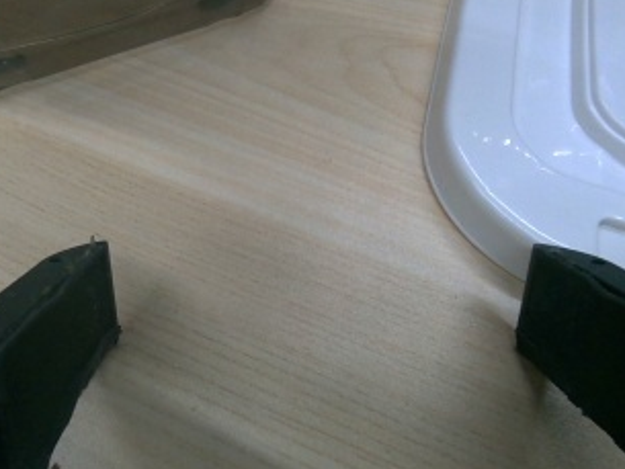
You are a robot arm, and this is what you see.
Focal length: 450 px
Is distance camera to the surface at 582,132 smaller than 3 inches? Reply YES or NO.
NO

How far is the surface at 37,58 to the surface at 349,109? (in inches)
3.8

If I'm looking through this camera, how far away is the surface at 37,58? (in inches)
5.1

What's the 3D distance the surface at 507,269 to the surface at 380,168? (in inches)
1.6

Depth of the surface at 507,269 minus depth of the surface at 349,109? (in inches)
-0.8

